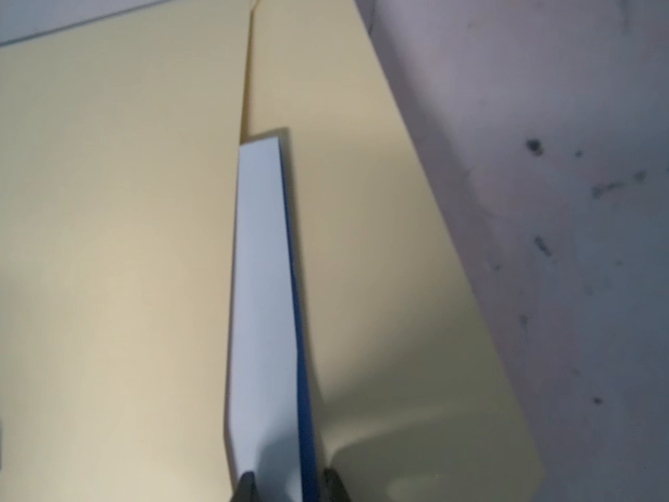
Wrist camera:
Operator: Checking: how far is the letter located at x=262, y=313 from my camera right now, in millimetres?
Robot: About 93mm
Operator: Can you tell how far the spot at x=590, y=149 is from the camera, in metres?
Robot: About 0.085m
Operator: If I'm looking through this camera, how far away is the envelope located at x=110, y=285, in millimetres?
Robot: About 102mm
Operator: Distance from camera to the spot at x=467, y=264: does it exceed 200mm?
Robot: No
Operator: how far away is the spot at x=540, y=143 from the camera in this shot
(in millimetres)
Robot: About 86mm
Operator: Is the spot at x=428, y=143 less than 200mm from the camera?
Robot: Yes
